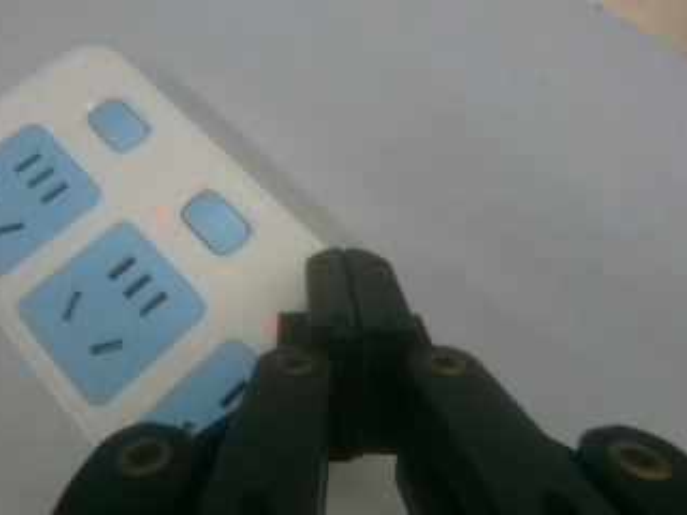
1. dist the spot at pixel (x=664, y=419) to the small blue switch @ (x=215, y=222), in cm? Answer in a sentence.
In the real scene, the spot at pixel (x=664, y=419) and the small blue switch @ (x=215, y=222) are separated by 14.0 cm, point to point.
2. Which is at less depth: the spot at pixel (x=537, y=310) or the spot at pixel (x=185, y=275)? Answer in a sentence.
Depth-wise, of the spot at pixel (x=537, y=310) and the spot at pixel (x=185, y=275), the nearer is the spot at pixel (x=185, y=275).
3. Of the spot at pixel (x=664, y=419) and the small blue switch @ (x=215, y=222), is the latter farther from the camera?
no
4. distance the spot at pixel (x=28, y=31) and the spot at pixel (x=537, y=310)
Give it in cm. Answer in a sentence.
The 3D distance between the spot at pixel (x=28, y=31) and the spot at pixel (x=537, y=310) comes to 20.8 cm.
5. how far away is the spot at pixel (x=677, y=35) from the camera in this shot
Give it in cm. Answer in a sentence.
The distance between the camera and the spot at pixel (x=677, y=35) comes out to 21.4 cm.
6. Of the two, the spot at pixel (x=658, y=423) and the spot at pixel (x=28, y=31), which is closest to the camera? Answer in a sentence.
Of the spot at pixel (x=658, y=423) and the spot at pixel (x=28, y=31), nearest the camera position is the spot at pixel (x=658, y=423).
